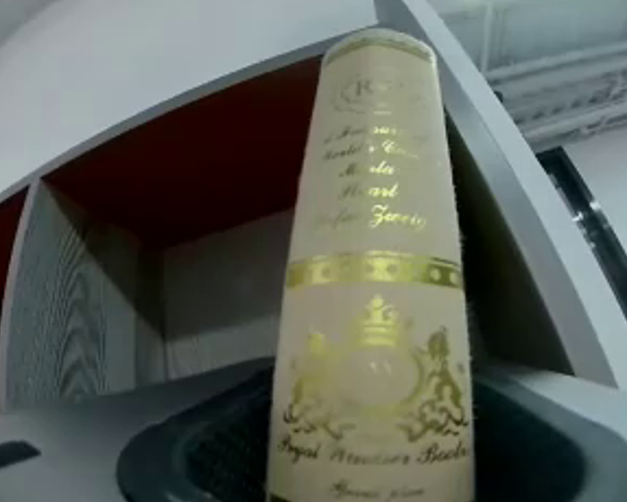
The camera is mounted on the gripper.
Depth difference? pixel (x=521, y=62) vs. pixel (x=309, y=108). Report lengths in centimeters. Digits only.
167
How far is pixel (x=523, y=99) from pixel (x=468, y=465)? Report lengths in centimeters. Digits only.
317
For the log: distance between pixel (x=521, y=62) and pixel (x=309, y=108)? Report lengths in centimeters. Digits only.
258
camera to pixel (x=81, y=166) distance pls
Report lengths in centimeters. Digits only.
20
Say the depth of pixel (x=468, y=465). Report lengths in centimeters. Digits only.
8
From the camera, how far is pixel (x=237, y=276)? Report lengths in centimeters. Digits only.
28
